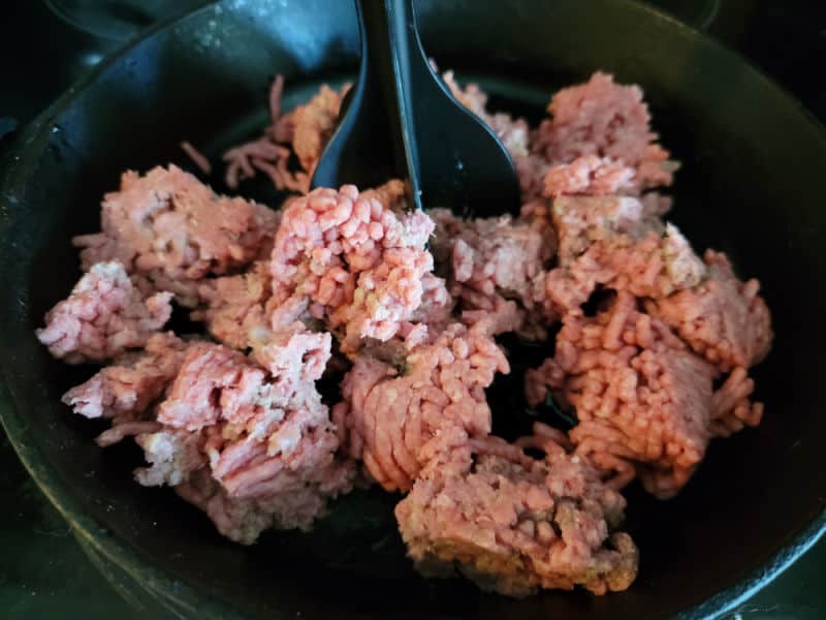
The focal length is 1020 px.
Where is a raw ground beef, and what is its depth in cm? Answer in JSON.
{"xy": [419, 341], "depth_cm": 29.7}
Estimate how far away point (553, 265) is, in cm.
32.8
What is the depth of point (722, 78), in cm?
35.0
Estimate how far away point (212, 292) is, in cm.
31.6
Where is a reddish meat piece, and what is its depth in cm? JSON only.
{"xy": [519, 524], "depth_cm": 27.2}
